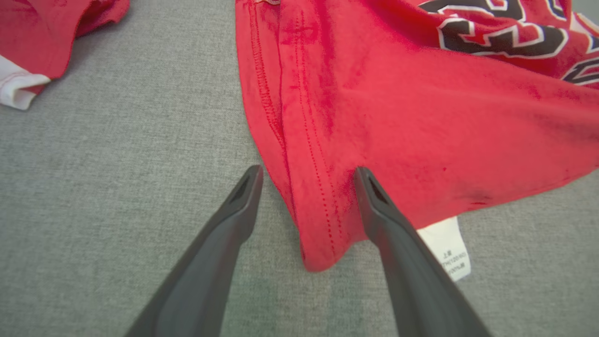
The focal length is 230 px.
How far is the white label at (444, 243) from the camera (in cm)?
11.7
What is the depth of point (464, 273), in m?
0.116
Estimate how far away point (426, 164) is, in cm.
11.9
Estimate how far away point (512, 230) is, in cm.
12.7
